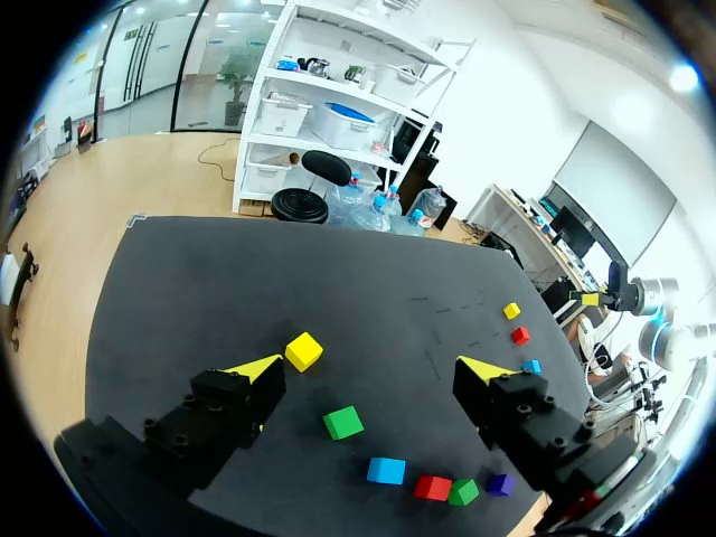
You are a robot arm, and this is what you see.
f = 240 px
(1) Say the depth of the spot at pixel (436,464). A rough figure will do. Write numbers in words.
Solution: Twenty-two centimetres
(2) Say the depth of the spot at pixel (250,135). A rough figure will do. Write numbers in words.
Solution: One hundred seven centimetres
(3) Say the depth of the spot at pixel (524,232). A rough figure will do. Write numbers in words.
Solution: Two hundred eighty-five centimetres
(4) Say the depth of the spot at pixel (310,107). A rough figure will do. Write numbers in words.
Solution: One hundred eight centimetres
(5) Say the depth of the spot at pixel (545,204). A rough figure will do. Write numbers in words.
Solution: Two hundred sixty-five centimetres
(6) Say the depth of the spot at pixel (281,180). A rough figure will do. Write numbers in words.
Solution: One hundred thirty-six centimetres
